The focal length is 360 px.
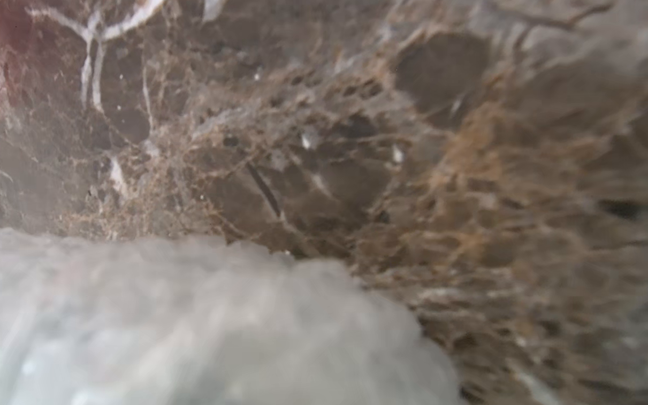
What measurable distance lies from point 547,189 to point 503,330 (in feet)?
0.092

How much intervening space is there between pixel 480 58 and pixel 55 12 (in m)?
0.145

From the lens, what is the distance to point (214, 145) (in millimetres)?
102

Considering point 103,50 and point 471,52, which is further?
point 103,50

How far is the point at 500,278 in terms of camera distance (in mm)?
79

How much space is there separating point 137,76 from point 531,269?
0.117m

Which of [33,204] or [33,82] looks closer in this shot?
[33,82]

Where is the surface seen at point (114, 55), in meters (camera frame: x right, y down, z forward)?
(-0.072, -0.047, 0.112)

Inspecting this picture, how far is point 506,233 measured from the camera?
0.252ft

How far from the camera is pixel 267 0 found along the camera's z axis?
85 millimetres

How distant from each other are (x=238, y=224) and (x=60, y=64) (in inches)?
3.92

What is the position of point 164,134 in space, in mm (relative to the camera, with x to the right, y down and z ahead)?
(-53, -21, 110)

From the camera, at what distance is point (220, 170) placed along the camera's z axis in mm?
103

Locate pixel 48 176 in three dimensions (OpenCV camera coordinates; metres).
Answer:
(-0.131, -0.012, 0.150)

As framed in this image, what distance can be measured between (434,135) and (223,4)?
6.1 cm

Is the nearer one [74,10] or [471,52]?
[471,52]

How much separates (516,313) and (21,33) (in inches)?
7.76

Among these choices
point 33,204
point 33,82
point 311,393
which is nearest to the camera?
point 311,393

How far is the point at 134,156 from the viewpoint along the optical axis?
119mm

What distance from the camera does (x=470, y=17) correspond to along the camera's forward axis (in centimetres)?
7.1

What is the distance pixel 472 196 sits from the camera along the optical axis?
0.078 meters

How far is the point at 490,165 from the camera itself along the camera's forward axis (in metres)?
0.075

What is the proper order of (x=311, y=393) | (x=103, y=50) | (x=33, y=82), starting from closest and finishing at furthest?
(x=311, y=393) < (x=103, y=50) < (x=33, y=82)
